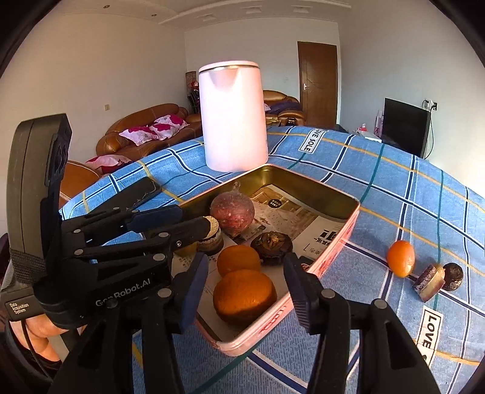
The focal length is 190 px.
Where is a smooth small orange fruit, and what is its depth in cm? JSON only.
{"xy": [236, 257], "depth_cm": 15.3}
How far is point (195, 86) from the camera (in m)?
3.398
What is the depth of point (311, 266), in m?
0.124
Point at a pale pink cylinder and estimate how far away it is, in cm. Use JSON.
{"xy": [229, 86], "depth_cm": 26.7}
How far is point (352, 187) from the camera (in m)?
0.285
